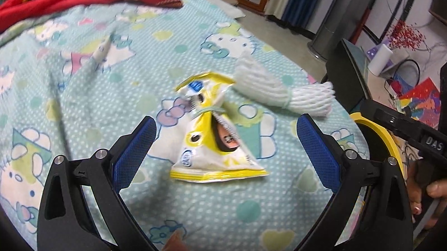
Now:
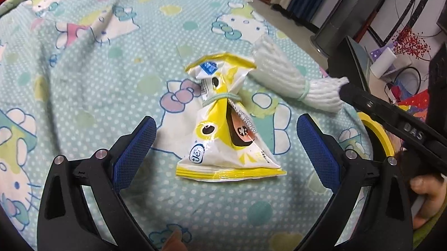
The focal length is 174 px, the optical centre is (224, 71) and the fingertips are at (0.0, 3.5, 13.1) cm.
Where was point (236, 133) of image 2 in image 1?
[222, 141]
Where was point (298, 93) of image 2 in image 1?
[280, 102]
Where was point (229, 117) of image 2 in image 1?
[215, 127]
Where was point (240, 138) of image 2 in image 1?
[225, 145]
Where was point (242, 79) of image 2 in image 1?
[223, 94]
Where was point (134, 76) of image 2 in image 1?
[134, 97]
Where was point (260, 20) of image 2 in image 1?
[247, 37]
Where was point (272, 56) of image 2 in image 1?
[251, 71]
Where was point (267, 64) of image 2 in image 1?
[248, 79]
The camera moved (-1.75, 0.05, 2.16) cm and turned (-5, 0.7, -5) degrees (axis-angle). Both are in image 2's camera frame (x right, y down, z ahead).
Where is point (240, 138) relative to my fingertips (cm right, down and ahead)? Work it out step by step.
Match in image 1: (225, 145)
Lens distortion: small
With the camera's turn undone = (225, 145) rotated by (5, -0.7, 5) degrees = (217, 127)
Parallax in x = 217 - 240 = -23 px
Pixels from centre = 217 - 224 = -7 px
Depth = (focal length × move right - pixels from centre × move ahead) / parallax = (174 × (-1.75) - (-7) × 2.16) / (-23) = (-304.5 - (-15.12)) / (-23) = -289.38 / (-23) = 12.6 cm
Right of the camera ≈ 1.2 cm
Down from the camera ≈ 5.1 cm
Offset = (right, down, depth) - fingertips = (1.2, 5.1, 12.6) - (0.0, 3.5, 13.1) = (1.2, 1.6, -0.5) cm
Would the fingertips close on that exact spot? maybe
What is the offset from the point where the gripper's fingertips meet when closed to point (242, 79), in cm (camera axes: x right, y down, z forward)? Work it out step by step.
Match in image 1: (223, 94)
Lens distortion: small
With the camera's turn undone = (223, 94) rotated by (5, -0.7, 5) degrees = (220, 78)
Parallax in x = 220 - 242 = -22 px
Pixels from centre = 220 - 224 = -4 px
Depth = (focal length × move right - pixels from centre × move ahead) / parallax = (174 × (-1.75) - (-4) × 2.16) / (-22) = (-304.5 - (-8.64)) / (-22) = -295.86 / (-22) = 13.4 cm
Right of the camera = (x - centre x) × depth / focal length = (242 - 224) × 13.4 / 174 = 1.4 cm
Down from the camera = (y - centre y) × depth / focal length = (79 - 71) × 13.4 / 174 = 0.6 cm
Offset = (right, down, depth) - fingertips = (1.4, 0.6, 13.4) - (0.0, 3.5, 13.1) = (1.4, -2.9, 0.3) cm
Would the fingertips close on that exact spot? no
